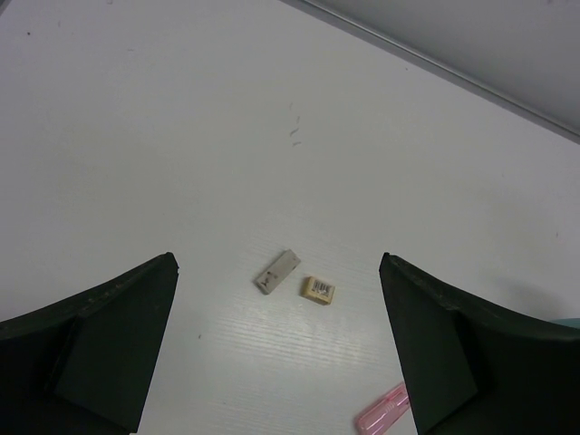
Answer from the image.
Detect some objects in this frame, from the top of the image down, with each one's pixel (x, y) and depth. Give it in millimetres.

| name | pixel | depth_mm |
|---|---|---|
| small beige block | [314, 289] | 398 |
| pink plastic object | [378, 418] | 385 |

